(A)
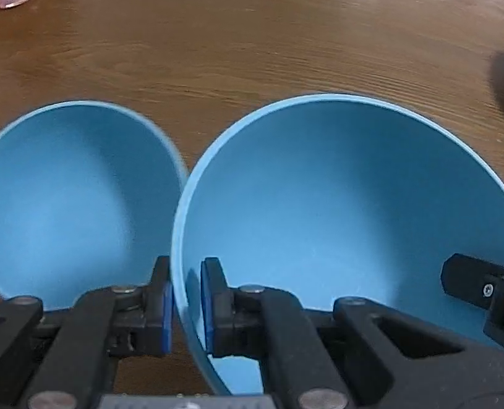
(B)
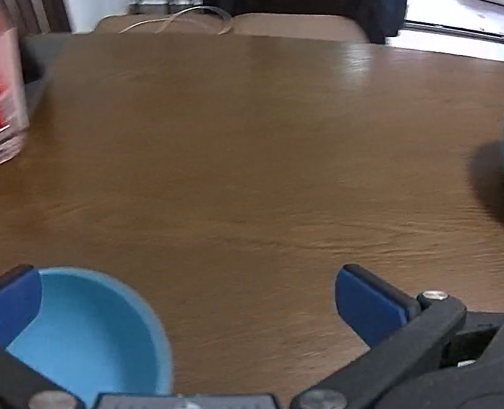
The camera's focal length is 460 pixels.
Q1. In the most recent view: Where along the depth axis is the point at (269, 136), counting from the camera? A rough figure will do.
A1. About 21 inches.

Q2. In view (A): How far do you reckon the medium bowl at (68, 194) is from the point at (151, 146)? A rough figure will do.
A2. About 3 inches.

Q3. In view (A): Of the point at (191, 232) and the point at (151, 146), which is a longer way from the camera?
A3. The point at (151, 146).

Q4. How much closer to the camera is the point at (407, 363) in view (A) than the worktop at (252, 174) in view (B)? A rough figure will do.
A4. 17 inches.

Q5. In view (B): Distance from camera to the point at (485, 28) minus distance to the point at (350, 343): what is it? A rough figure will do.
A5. About 72 inches.

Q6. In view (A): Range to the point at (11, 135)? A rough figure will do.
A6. About 11 inches.

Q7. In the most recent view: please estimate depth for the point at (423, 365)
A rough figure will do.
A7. About 3 inches.

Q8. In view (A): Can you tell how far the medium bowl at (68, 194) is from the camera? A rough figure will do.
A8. About 13 inches.

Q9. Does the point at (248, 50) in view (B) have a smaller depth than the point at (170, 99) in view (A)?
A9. No.

